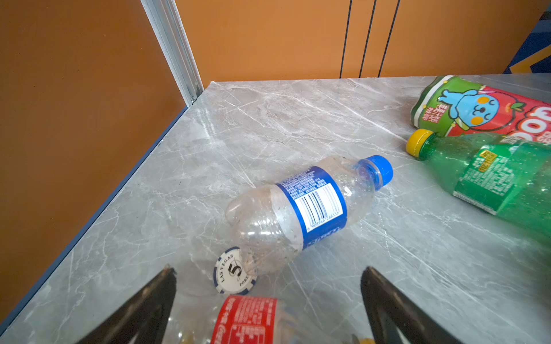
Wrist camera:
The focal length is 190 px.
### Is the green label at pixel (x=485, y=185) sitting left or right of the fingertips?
right

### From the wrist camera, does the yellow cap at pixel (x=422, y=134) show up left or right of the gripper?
right

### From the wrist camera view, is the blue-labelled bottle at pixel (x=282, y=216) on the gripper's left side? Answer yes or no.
no

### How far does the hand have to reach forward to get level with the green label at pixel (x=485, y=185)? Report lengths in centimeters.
about 7.5 centimeters

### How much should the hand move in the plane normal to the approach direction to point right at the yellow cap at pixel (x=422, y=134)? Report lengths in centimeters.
right by 17.4 centimeters / up by 2.3 centimeters

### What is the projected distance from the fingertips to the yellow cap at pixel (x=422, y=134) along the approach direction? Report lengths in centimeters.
about 14.6 centimeters

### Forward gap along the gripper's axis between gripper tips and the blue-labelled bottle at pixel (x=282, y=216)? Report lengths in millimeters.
about 50 millimeters

